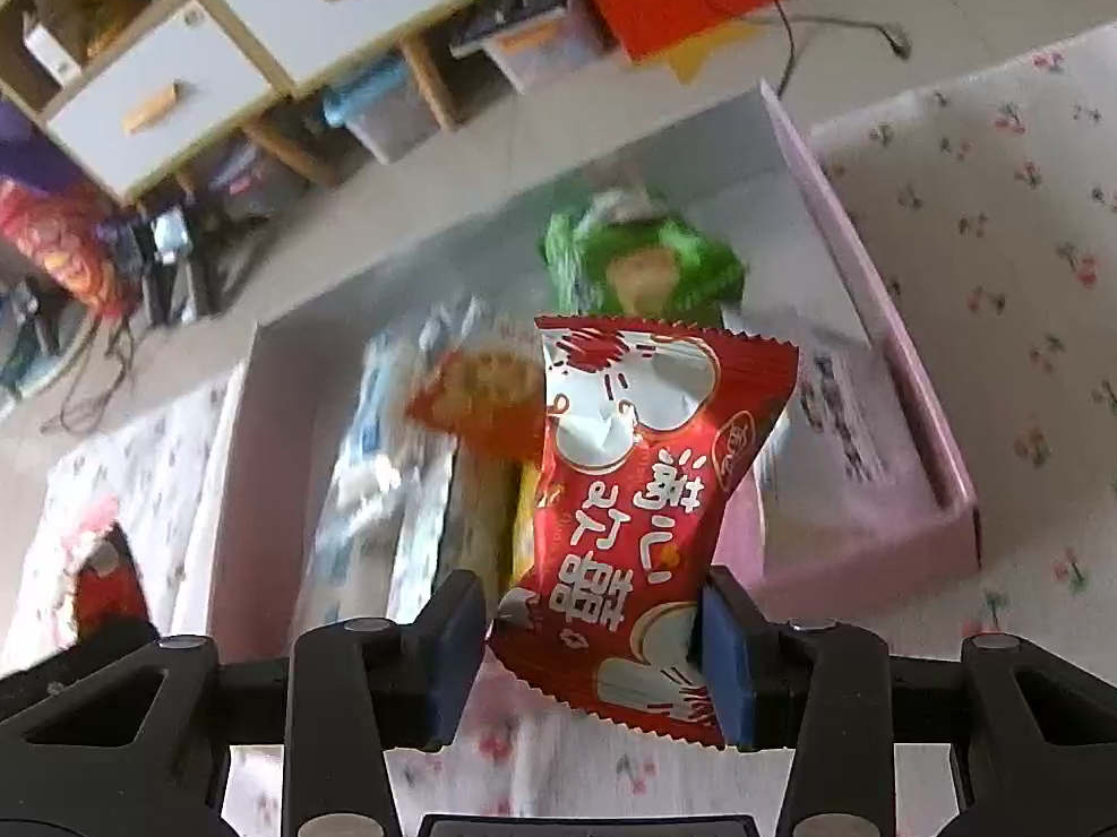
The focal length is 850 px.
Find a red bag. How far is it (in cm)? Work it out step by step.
Position in the image: (660, 417)
Edges: (592, 711), (672, 323)
Size in pixels = √((672 - 592)² + (711 - 323)²) = 396 px
True size ≈ 6.6 cm
Distance from the camera = focal length × true size / size in pixels = 850 × 6.6 / 396 = 14.2 cm
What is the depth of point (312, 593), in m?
0.29
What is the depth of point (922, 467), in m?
0.22
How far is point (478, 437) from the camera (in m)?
0.27
